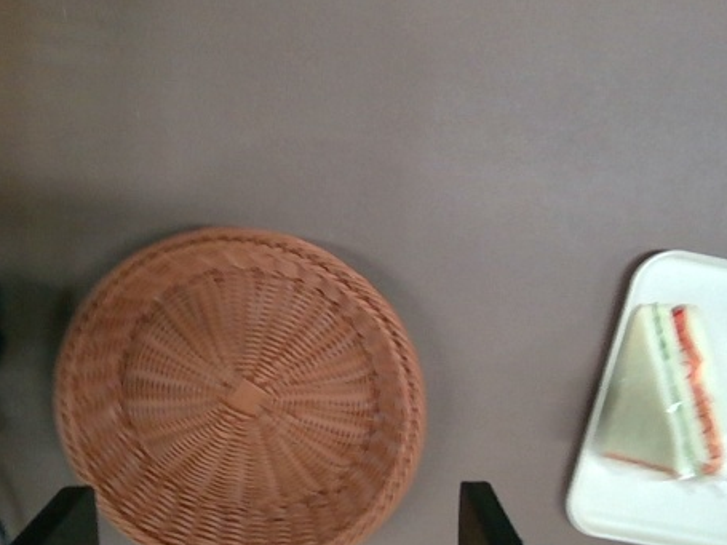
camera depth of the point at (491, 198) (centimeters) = 52
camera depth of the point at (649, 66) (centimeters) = 50
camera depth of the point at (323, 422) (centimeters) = 53
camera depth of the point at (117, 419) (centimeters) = 53
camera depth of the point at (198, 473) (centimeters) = 54
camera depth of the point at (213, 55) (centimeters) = 50
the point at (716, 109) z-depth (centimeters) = 50
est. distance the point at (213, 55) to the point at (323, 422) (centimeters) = 32
